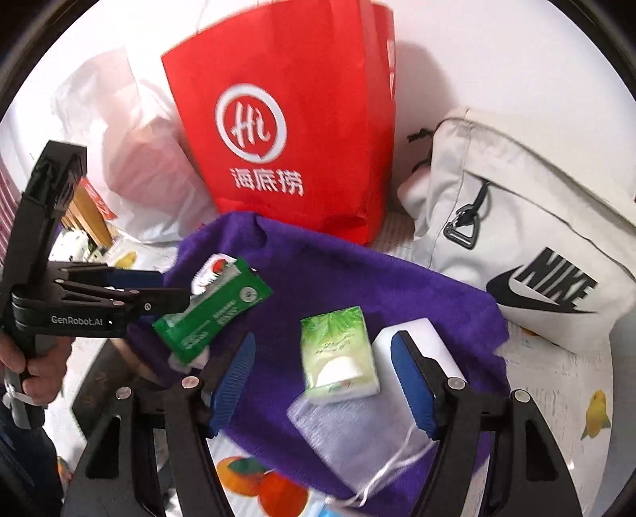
Find the distance between the green sachet located at (215,314) and point (433,331). Answer: roughly 0.207 m
which of the white Nike bag located at (529,255) and the green sachet located at (215,314) does the camera see from farther away Answer: Farther: the green sachet
I'm trying to tell which is farther from the camera, point (433,331) or the pale lavender pouch located at (342,434). Answer: Point (433,331) sits farther back.
How far away from the viewer does the tissue pack located at (338,358) sit? Answer: Close to 0.171 m.
What is the depth value of point (518,246)? Answer: Close to 0.159 m.
Ranking point (194,439) and point (392,76) by distance from the camera, which comes out farther? Answer: Point (392,76) is further.
Identify the one closer to the camera: point (139,321) or point (503,247). Answer: It looks like point (503,247) is nearer.
